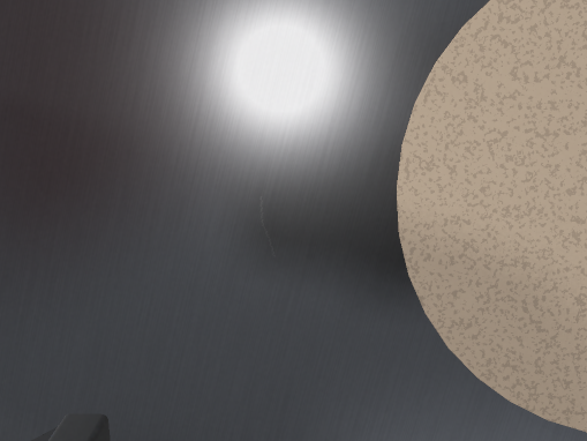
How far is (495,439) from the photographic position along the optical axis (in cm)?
14.9

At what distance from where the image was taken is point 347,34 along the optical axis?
13.7 cm

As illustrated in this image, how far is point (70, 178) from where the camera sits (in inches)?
5.92

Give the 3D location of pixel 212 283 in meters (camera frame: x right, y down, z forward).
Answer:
(-0.016, 0.012, 0.151)

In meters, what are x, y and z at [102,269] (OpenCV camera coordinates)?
(-0.038, 0.010, 0.153)

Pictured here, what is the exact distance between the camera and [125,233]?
0.151 meters

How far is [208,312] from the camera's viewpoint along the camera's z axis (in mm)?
152

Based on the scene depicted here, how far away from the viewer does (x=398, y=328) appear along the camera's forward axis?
0.147 m

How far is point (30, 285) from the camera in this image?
15.6 centimetres

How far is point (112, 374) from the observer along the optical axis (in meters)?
0.158

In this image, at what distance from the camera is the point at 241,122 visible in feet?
0.470

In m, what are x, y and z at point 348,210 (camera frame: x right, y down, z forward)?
(0.011, -0.002, 0.144)
